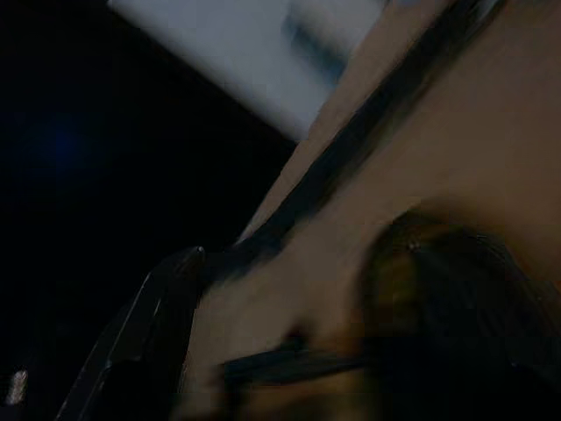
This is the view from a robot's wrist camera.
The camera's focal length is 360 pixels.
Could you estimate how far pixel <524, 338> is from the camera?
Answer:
66 millimetres.
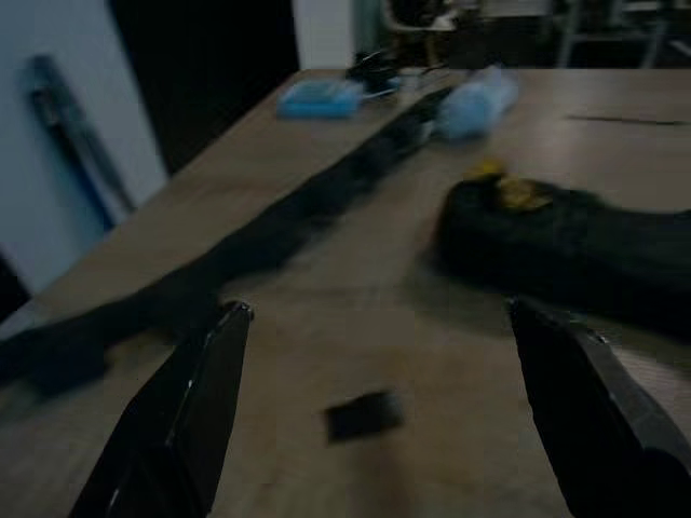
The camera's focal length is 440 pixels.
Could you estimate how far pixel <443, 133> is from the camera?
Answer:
405 millimetres.
